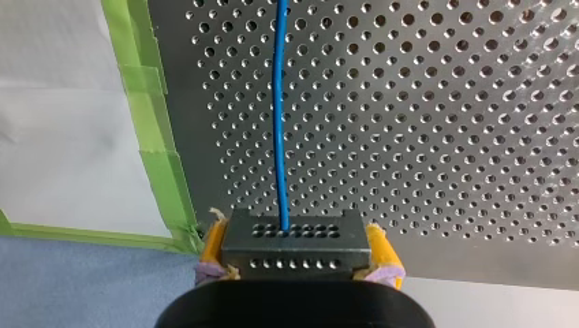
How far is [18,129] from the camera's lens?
436 mm

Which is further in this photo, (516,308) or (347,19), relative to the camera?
(516,308)

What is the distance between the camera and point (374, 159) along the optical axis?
37.0cm

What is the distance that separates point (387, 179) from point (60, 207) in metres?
0.386

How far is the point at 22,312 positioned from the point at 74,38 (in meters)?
0.486

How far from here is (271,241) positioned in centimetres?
10.4

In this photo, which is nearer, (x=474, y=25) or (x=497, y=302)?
(x=474, y=25)

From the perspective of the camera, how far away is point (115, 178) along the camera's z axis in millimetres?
447

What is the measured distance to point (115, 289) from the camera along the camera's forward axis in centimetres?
59.9

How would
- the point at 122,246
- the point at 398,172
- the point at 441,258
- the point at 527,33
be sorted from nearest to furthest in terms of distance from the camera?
the point at 527,33 < the point at 398,172 < the point at 441,258 < the point at 122,246

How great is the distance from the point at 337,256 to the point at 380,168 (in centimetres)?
27.9

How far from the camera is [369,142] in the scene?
1.180 feet

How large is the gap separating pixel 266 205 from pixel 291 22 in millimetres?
190

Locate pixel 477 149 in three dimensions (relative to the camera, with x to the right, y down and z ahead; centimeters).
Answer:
(15.3, -2.1, 34.0)

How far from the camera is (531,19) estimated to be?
0.907 ft

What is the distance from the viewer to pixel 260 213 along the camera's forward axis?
446mm

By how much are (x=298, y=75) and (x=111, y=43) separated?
0.163 metres

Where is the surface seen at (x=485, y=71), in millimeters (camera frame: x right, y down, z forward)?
(144, -77, 306)

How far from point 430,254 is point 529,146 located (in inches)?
5.64

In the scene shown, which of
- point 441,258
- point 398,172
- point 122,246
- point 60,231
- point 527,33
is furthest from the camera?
point 122,246

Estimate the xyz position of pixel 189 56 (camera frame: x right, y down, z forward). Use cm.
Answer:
(-8.5, -9.9, 34.4)

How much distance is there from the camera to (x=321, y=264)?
4.12 inches

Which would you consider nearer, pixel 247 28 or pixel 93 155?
pixel 247 28
